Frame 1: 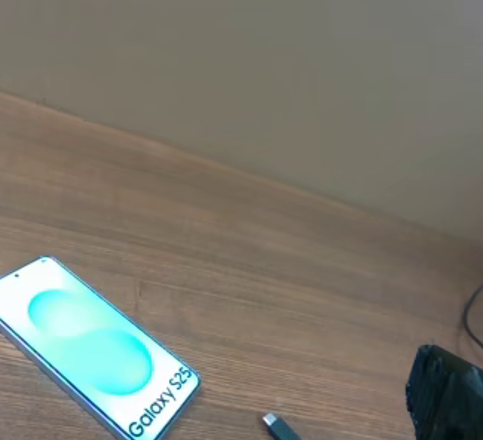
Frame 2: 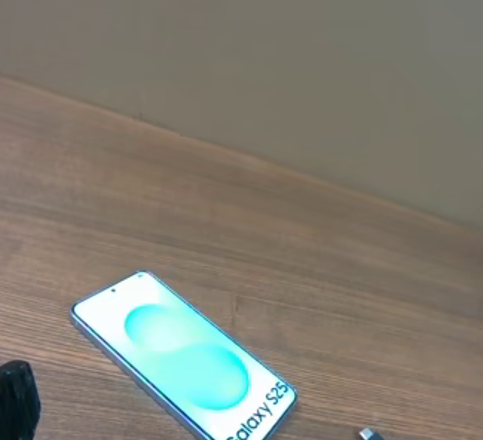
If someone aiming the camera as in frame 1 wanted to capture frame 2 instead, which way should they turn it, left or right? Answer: left
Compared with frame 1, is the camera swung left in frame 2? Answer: yes
